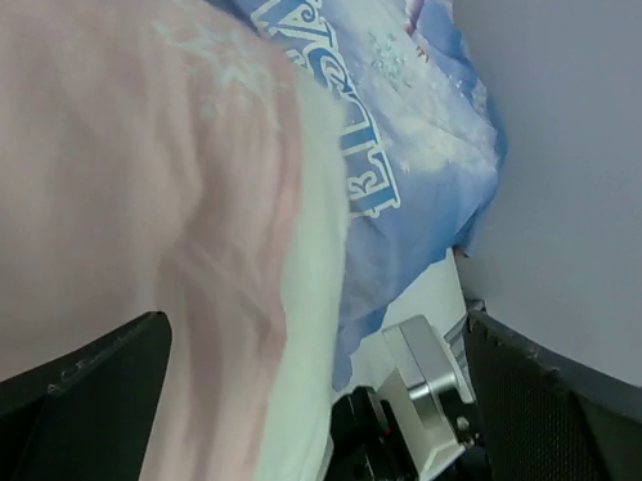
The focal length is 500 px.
the depth at the spot at pixel (588, 130), in inches? Just the number. 25
Let me know the depth of the spot at pixel (521, 476). Report lengths in inches. Just the number. 4
The spot at pixel (524, 401) — depth, in inches? Just the number. 4
What depth does the camera see the spot at pixel (332, 84) at, in inches? Just the number. 18
Find the distance between the spot at pixel (588, 130) and the spot at pixel (598, 414). Report lengths in inches. Just the number. 26
What's the distance to the spot at pixel (598, 414) from the camera position, in inches? Just the number. 3
how far away is the spot at pixel (393, 1) from the camera in this shot
Report lengths in inches. Just the number. 22
